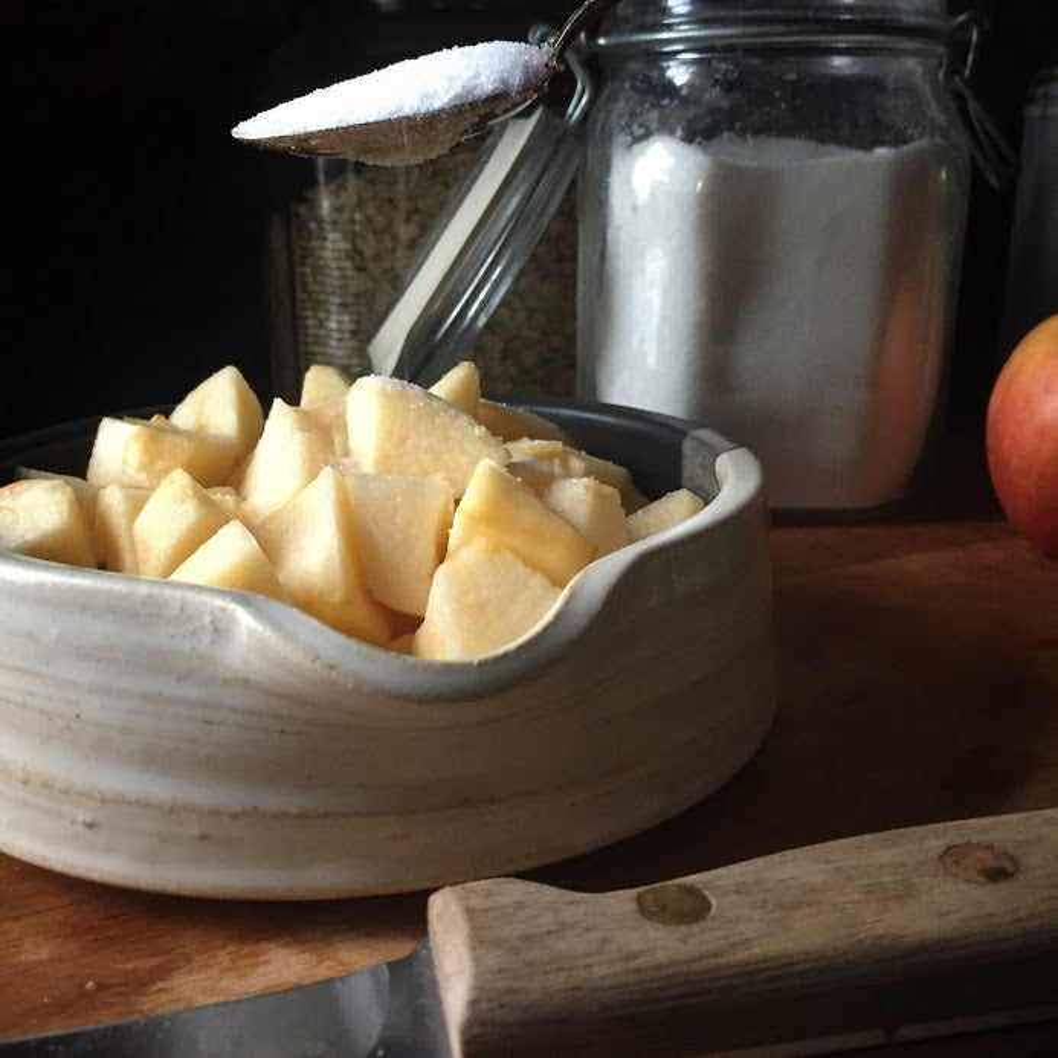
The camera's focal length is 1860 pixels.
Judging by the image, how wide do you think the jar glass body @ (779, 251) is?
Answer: 12.1 cm.
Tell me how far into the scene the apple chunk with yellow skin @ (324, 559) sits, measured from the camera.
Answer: 30.3 cm.
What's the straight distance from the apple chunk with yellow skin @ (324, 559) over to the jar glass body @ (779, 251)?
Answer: 16.6 cm.
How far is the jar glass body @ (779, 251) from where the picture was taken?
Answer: 42.4 cm.
